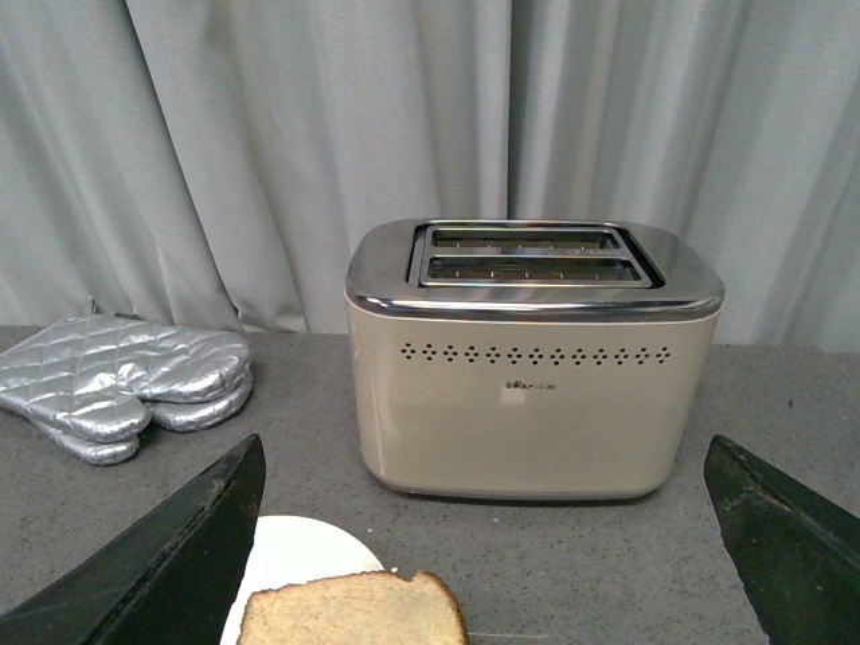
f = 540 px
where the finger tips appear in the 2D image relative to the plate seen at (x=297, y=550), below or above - above
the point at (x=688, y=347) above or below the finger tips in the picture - above
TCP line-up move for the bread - left by 2 inches, then down by 9 inches
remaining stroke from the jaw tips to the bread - 4 inches
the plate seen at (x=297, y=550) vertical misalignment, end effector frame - down by 10 inches
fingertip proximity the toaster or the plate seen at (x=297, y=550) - the toaster
